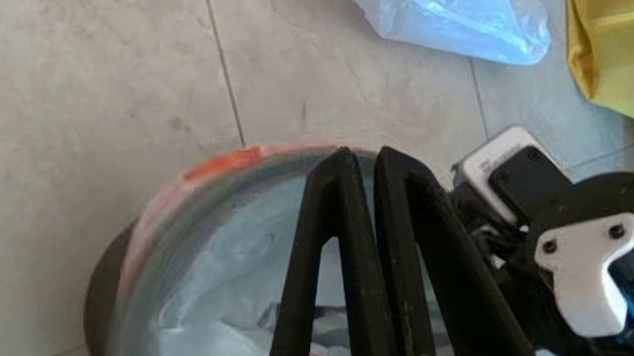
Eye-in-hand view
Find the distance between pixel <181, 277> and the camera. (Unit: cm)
About 39 cm.

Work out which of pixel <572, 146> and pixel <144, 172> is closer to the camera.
Going with pixel <144, 172>.

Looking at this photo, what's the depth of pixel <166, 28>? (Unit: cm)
Roughly 70 cm.

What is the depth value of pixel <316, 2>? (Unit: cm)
Approximately 77 cm.

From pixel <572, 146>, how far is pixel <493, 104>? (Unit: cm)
Roughly 13 cm in a straight line.

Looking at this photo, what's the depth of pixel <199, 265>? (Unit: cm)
39 cm.

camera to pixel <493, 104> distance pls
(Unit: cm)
Maybe 88 cm.

